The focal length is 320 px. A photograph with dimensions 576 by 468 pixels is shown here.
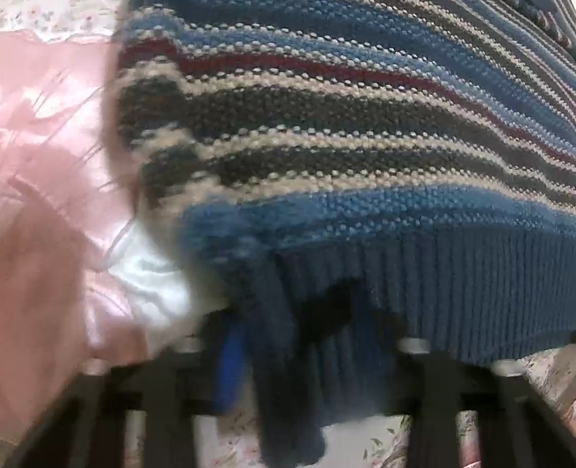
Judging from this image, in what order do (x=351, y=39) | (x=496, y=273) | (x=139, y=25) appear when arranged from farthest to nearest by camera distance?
(x=496, y=273), (x=351, y=39), (x=139, y=25)

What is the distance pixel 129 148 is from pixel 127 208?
2.1 centimetres

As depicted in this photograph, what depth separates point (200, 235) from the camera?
99mm

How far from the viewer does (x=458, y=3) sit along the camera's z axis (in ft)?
0.519

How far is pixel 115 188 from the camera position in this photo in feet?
0.321

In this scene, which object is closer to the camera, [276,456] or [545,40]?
[276,456]

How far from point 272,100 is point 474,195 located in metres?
0.111

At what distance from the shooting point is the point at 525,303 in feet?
0.530

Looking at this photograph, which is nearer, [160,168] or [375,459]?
[160,168]

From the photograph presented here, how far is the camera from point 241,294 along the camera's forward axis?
103 millimetres

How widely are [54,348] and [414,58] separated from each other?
209mm

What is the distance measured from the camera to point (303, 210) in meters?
0.115

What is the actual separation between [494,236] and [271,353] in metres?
0.133

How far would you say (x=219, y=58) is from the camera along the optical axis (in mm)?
105

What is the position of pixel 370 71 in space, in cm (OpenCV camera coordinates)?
(3.7, -7.4, 12.6)

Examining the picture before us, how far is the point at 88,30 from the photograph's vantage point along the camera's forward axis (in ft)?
0.308

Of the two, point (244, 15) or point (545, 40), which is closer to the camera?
point (244, 15)

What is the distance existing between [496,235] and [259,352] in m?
0.140

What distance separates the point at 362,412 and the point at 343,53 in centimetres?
16.4

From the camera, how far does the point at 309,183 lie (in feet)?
0.377

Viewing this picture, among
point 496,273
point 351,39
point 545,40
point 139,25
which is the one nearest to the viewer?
point 139,25

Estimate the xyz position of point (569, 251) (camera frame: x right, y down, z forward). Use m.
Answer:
(0.229, 0.020, 0.180)

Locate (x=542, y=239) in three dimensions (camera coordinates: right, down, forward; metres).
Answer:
(0.179, 0.008, 0.168)
